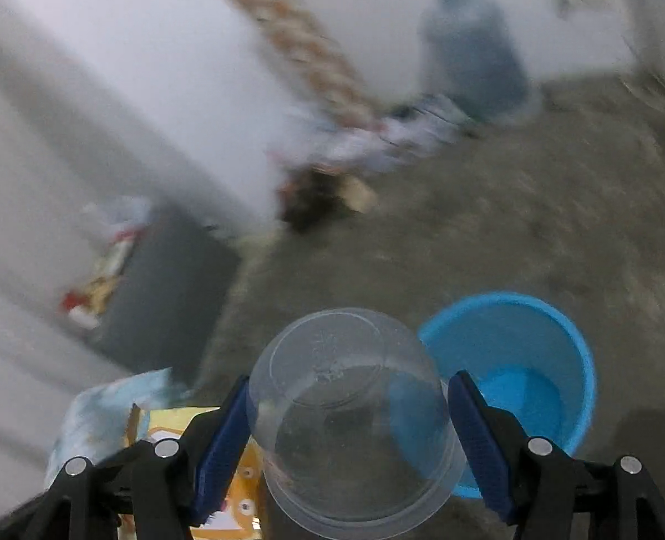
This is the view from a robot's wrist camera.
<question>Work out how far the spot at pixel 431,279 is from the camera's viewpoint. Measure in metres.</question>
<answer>0.741 m</answer>
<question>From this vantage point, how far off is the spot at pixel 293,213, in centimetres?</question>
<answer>110.4 cm</answer>
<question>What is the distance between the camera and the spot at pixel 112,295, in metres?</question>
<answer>0.906 m</answer>
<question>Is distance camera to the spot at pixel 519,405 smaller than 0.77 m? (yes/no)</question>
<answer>yes</answer>
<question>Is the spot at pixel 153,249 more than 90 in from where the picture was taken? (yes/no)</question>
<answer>no</answer>
